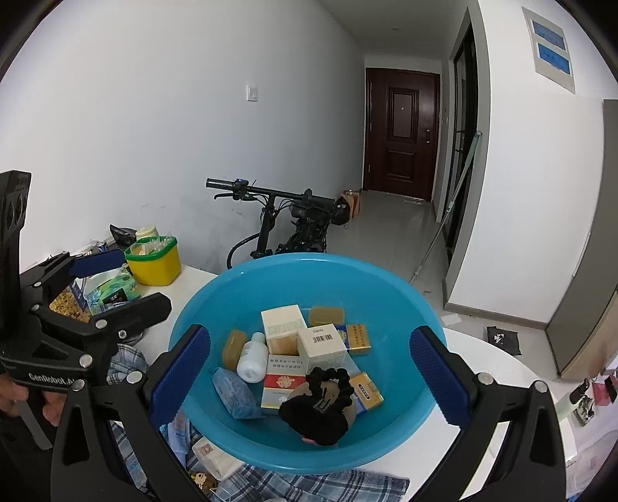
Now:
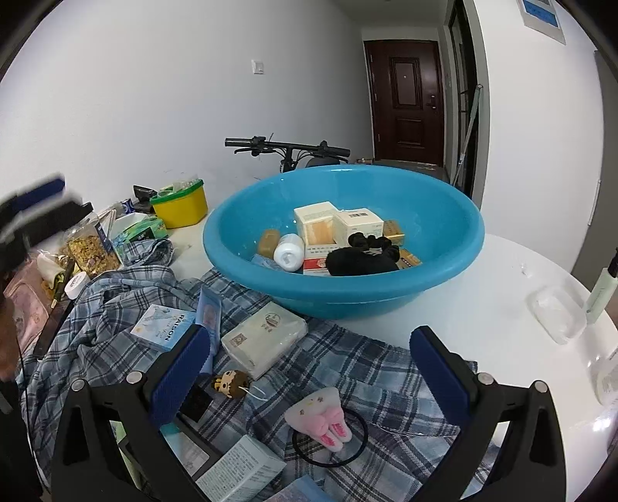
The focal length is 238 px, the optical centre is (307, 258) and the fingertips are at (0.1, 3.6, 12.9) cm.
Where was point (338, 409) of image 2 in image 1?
out of view
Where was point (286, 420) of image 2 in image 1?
out of view
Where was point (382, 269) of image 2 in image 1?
[328, 431]
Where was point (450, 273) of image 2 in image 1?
[391, 447]
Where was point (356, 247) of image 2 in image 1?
[311, 392]
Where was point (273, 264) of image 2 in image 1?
[236, 379]
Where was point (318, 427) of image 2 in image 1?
out of view
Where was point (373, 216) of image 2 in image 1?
[337, 339]
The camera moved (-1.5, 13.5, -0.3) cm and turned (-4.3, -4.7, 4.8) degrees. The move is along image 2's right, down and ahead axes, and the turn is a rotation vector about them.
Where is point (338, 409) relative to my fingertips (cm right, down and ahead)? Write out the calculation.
Same point in image 1: out of view, so can't triangulate
Depth by eye ≈ 14.6 cm
Right of the camera ≈ 2.2 cm
Down from the camera ≈ 11.0 cm
From the fingertips = (right, down, depth) - fingertips = (2.2, 11.0, 14.6) - (0.1, 3.6, 12.9) = (2.1, 7.4, 1.7) cm
If I closed now, would that point be between the fingertips? no
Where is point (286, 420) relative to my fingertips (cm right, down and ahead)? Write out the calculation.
Same point in image 1: out of view, so can't triangulate
Depth by eye ≈ 15.1 cm
Right of the camera ≈ -1.6 cm
Down from the camera ≈ 12.5 cm
From the fingertips = (right, down, depth) - fingertips = (-1.6, 12.5, 15.1) - (0.1, 3.6, 12.9) = (-1.7, 8.9, 2.2) cm
If I closed now, would that point be between the fingertips? no
